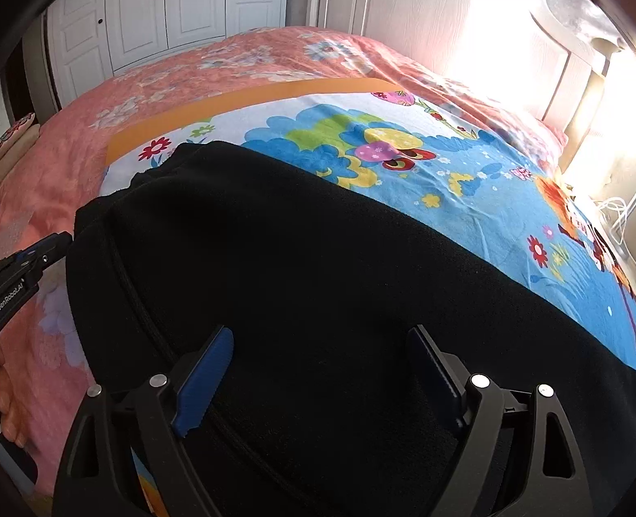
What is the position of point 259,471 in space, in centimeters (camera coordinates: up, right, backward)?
(-8.4, -2.4, -7.2)

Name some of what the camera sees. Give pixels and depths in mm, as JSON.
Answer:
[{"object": "pants", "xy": [321, 247], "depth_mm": 136}]

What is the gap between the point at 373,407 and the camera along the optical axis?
93mm

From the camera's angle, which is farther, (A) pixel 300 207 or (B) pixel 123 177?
(B) pixel 123 177

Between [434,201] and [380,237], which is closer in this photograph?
[380,237]

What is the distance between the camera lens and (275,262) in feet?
0.427

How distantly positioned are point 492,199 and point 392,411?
242mm

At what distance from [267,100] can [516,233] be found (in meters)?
0.365

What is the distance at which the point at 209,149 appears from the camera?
170 mm

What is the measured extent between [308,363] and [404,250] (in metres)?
0.079

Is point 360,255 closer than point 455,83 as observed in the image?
Yes

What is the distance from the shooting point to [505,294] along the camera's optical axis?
0.120 m

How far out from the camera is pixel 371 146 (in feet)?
0.873

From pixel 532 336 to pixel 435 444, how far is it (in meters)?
0.090

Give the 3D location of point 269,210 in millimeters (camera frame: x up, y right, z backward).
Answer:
(29, -29, -146)

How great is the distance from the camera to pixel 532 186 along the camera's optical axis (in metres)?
0.254

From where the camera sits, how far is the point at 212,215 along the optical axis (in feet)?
0.457

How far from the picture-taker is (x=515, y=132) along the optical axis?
34.9 cm
